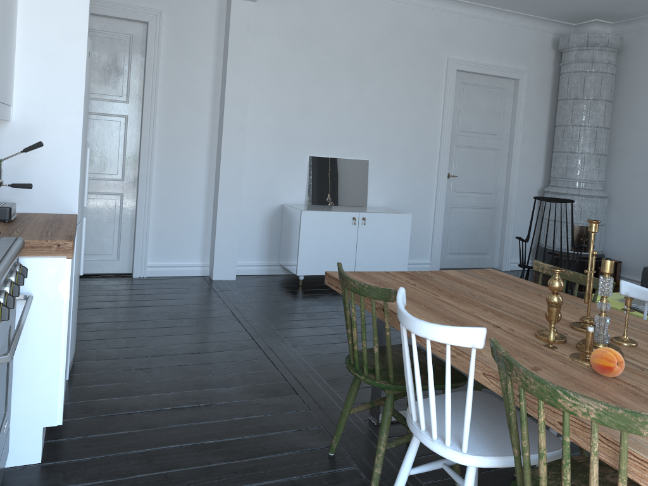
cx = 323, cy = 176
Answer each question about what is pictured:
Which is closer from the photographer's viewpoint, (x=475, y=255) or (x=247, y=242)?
(x=247, y=242)

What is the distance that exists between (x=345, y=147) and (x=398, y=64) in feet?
3.67

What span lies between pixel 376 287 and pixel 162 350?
6.36 feet

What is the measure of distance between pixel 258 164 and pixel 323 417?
10.5 ft

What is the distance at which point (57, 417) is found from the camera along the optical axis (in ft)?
7.20

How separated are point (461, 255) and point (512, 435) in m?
5.41

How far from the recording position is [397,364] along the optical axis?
7.58 ft

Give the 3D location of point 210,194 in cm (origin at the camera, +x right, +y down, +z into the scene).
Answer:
(-110, 18, 542)

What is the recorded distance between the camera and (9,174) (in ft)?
9.05

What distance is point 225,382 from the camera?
3.04m

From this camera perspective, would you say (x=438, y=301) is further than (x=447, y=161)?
No

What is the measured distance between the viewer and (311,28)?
570 centimetres

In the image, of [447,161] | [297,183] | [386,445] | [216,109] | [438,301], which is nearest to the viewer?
[386,445]

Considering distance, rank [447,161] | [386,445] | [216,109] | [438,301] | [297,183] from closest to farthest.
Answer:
[386,445] < [438,301] < [216,109] < [297,183] < [447,161]

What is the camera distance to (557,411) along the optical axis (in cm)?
137

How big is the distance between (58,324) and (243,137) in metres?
3.29

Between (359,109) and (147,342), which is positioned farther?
(359,109)

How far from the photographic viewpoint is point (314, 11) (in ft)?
18.7

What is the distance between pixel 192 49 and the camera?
5255 mm

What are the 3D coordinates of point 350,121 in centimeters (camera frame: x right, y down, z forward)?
(28, -58, 594)

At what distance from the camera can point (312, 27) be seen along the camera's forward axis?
18.7 feet

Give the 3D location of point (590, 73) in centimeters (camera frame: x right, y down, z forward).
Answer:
(309, -119, 646)

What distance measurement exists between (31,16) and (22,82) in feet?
1.08
